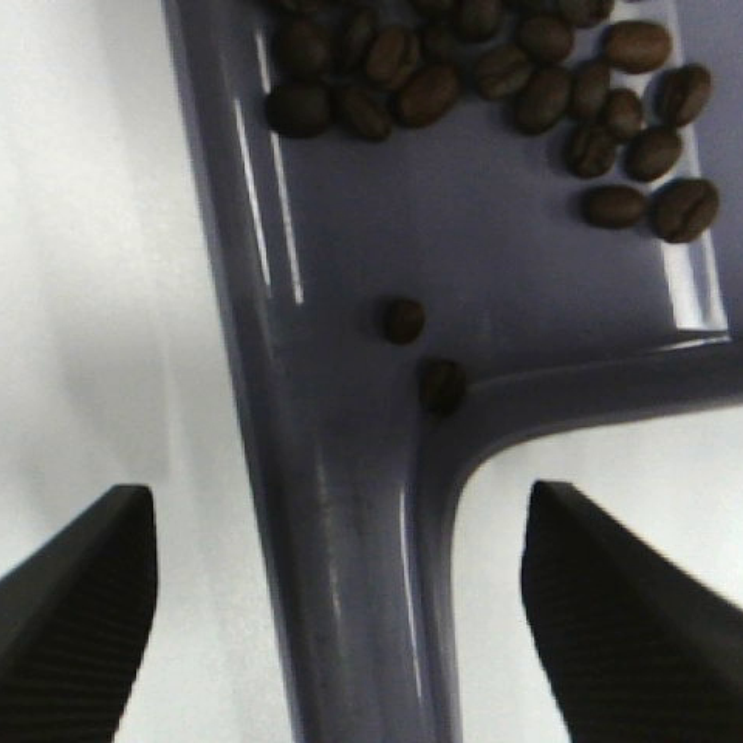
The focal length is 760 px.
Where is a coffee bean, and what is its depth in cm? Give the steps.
Location: (688, 205)
Edge pixels: (685, 180), (685, 242)
Apparent size = 242 - 180 = 62 px
Actual size ≈ 1.1 cm
Distance = focal length · actual size / apparent size = 760 · 1.1 / 62 = 13.5 cm
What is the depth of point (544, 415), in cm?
13.6
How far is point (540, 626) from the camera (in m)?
0.11
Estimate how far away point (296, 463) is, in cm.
13.7
